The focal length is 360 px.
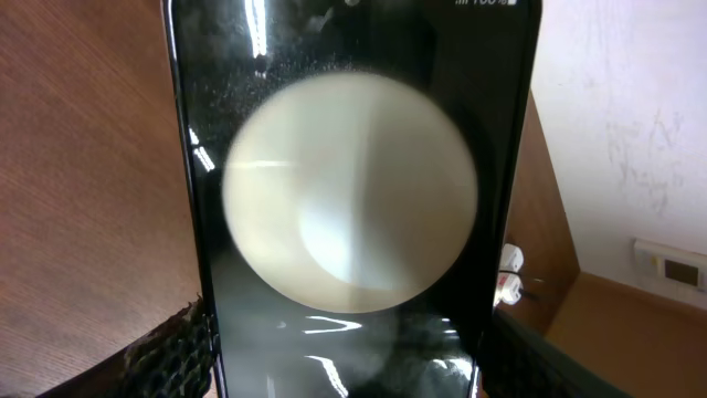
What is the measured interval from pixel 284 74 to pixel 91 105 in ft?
0.900

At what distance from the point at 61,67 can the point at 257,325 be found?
282 mm

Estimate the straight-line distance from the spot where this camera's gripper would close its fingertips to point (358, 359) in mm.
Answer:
13

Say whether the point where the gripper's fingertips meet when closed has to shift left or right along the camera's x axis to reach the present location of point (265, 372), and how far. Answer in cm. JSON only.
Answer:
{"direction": "left", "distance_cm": 2.4}

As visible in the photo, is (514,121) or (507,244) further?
(507,244)

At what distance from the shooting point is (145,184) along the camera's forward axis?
308 mm

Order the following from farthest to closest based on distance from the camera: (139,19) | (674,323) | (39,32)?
1. (674,323)
2. (139,19)
3. (39,32)

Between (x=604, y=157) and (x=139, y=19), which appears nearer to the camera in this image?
(x=139, y=19)

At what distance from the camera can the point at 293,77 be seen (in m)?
0.080

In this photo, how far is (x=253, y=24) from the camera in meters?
0.077

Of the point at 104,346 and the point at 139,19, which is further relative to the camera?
the point at 104,346

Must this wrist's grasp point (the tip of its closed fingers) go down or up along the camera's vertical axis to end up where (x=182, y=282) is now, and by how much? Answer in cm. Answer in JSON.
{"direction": "down", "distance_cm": 4.7}

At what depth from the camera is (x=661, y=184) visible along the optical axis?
62.9cm

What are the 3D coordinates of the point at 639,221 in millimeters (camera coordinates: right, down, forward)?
(588, 46, 732)

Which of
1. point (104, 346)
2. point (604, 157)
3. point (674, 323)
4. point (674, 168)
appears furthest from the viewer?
point (674, 323)

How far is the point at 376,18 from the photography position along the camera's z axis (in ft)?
0.253

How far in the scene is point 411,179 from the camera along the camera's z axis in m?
0.087

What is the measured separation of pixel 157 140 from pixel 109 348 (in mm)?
192

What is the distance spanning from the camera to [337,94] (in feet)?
0.266

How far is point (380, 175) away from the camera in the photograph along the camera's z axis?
0.284 feet

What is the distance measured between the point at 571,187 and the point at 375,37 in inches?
33.23

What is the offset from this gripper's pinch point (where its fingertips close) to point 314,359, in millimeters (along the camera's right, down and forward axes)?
(-10, 11, 4)

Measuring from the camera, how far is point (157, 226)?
0.322 metres

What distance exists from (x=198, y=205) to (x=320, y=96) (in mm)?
39

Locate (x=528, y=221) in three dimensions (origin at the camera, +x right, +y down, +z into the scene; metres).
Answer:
(0.369, 0.047, 0.755)

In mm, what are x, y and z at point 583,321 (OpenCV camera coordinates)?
(612, 324, 947)

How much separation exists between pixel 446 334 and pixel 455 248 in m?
0.025
